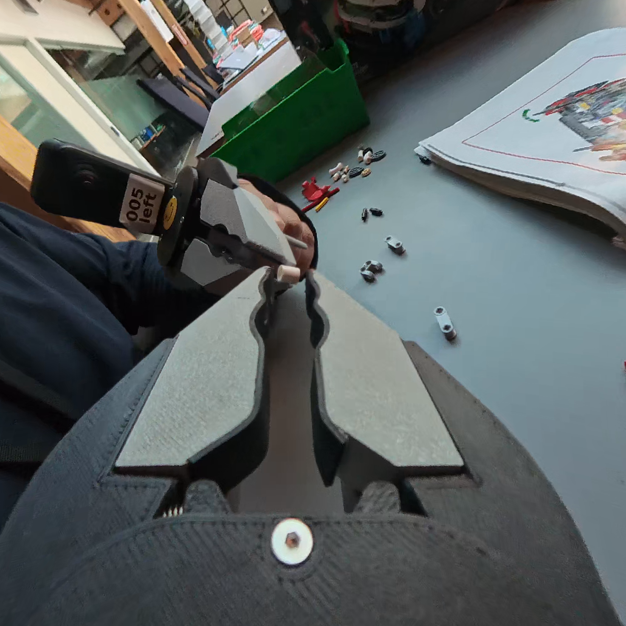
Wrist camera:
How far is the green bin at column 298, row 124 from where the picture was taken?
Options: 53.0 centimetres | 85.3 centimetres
53.0 centimetres
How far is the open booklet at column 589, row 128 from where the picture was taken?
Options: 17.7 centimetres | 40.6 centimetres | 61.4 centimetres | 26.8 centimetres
26.8 centimetres
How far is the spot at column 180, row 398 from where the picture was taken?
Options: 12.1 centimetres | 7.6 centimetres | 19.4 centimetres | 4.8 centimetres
7.6 centimetres
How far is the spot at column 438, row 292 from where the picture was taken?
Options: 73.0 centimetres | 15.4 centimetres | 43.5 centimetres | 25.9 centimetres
25.9 centimetres
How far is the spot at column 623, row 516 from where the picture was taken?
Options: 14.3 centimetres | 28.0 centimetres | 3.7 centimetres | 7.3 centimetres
14.3 centimetres
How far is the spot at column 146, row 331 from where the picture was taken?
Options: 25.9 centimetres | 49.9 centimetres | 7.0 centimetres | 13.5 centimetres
49.9 centimetres
